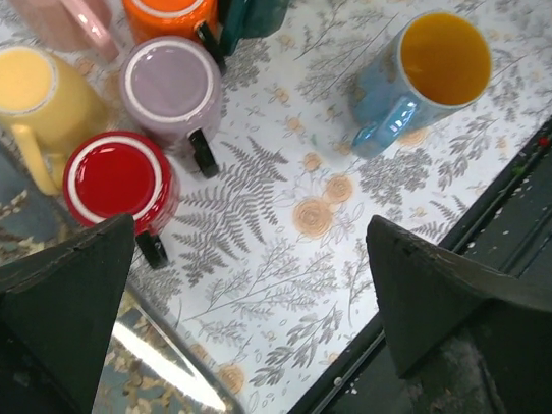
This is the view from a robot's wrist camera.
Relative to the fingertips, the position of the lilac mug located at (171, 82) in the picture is higher.
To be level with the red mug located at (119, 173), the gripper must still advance 11.5 cm.
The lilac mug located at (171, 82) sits 20.6 cm from the gripper's fingertips.
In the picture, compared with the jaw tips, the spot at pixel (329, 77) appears higher.
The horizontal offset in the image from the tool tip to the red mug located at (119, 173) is 10.1 cm to the left.
